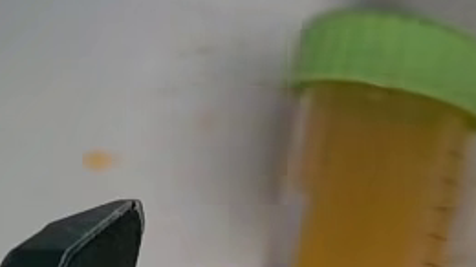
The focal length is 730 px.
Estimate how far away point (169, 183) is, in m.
0.156
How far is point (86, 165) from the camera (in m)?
0.163
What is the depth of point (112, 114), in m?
0.163
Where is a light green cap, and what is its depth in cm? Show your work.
Pixel: (379, 48)
Opposite edges: (393, 89), (408, 15)
Apparent span = √((408 - 393)² + (89 - 15)²) = 76 px
Real span ≈ 1.2 cm
Distance from the camera = focal length · real span / apparent span = 730 · 1.2 / 76 = 11.5 cm
